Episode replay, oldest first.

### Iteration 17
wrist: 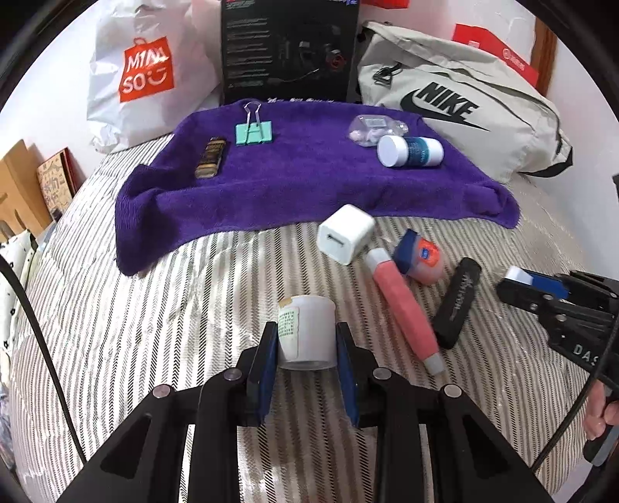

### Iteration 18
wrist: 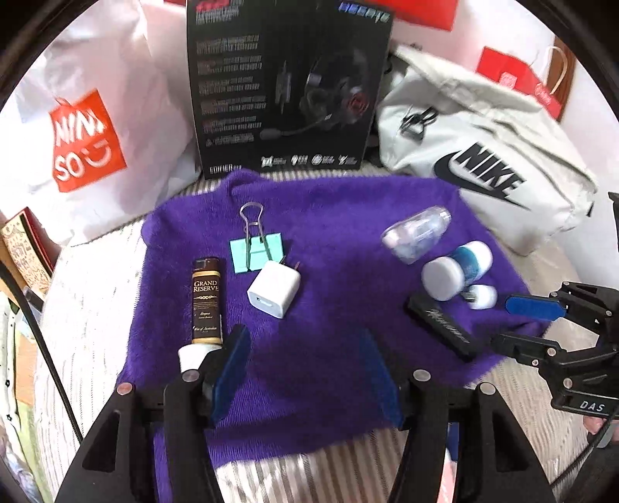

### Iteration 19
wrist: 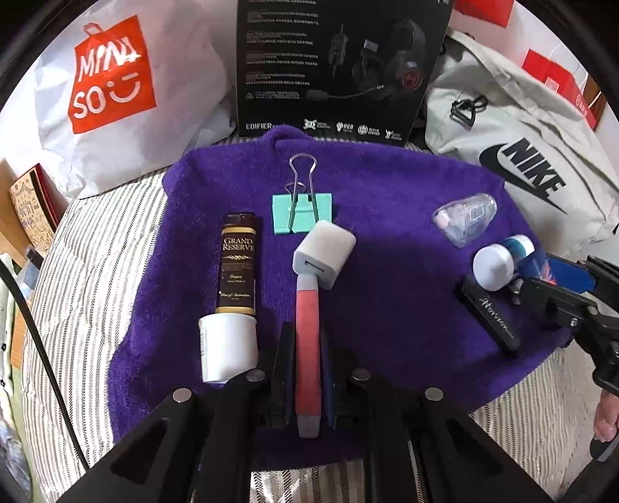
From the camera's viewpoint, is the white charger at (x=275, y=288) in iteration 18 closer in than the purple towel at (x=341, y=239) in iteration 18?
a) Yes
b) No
a)
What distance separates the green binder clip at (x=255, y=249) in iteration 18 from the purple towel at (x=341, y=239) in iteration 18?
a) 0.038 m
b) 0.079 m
b)
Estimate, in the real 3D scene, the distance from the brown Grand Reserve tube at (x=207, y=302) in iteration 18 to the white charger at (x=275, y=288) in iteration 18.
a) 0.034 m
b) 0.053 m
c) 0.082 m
b)
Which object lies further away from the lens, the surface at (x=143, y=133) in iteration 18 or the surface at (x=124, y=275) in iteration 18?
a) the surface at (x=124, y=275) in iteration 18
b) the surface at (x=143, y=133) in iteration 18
a)
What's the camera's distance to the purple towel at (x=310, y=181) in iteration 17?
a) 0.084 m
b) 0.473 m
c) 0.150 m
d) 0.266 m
c)
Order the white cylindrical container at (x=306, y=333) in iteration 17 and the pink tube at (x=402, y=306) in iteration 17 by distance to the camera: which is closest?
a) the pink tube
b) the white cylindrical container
b)
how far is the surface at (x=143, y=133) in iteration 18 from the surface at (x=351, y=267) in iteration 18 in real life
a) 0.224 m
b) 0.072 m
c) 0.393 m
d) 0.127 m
a)
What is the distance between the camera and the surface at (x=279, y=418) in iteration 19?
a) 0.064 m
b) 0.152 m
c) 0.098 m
a)
